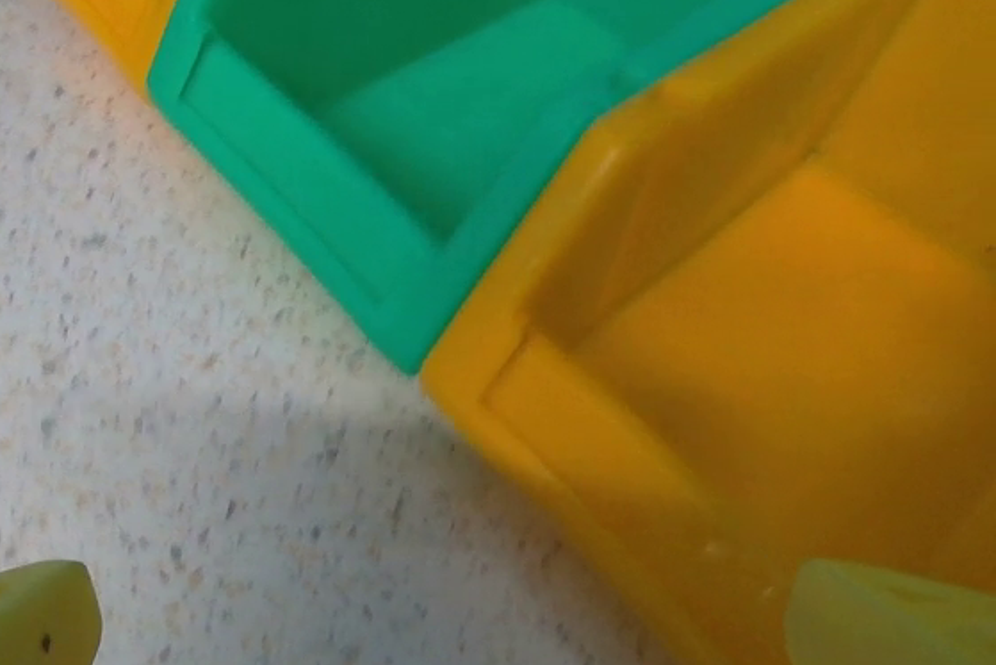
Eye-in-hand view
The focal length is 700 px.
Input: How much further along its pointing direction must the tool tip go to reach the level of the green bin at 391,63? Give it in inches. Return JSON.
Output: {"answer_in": 7.6}
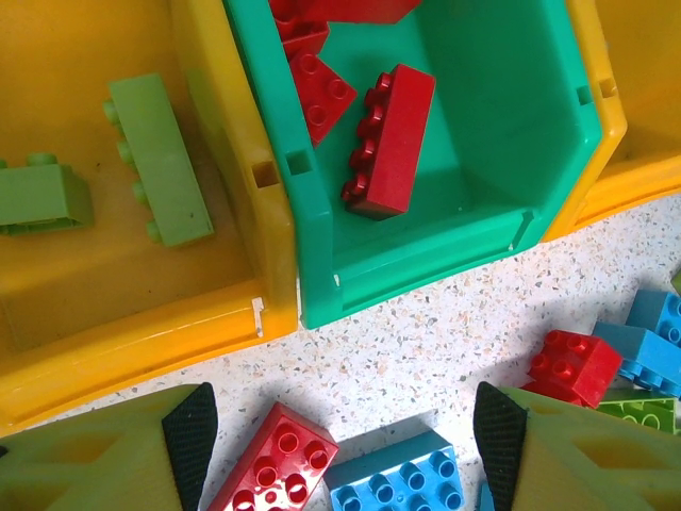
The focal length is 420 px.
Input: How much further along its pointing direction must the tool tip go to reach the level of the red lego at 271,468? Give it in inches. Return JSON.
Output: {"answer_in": 1.8}
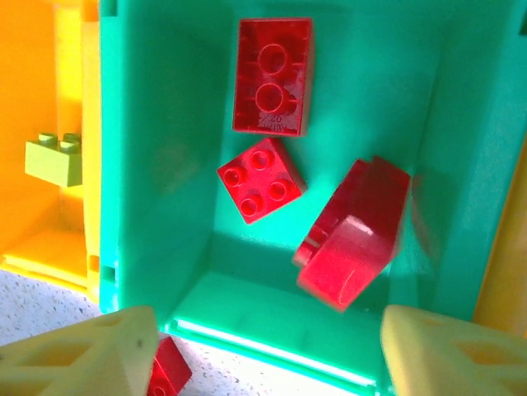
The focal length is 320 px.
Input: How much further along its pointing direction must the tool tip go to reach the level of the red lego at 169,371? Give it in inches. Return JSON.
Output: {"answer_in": 2.7}
